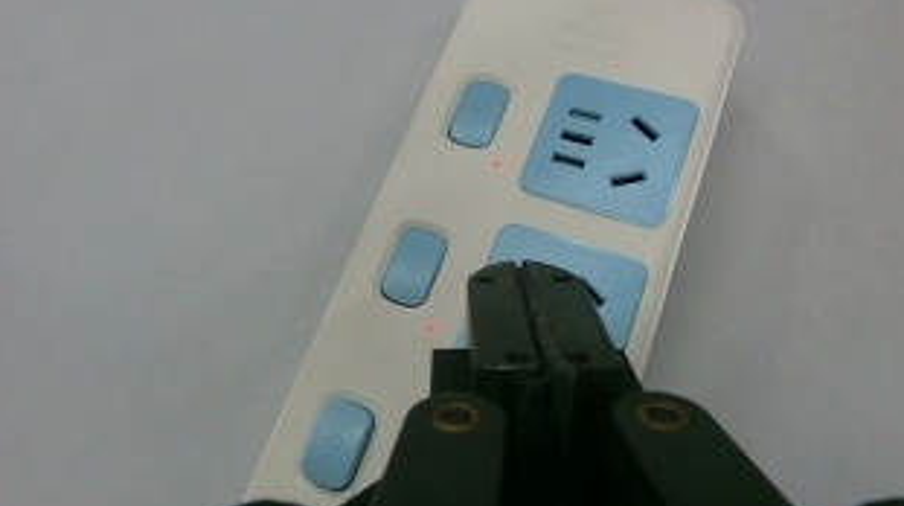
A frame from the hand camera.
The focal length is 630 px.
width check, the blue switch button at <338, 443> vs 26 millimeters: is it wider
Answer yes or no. No
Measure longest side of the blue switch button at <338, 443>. Around 18 millimeters
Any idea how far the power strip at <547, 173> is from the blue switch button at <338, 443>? Around 77 millimeters
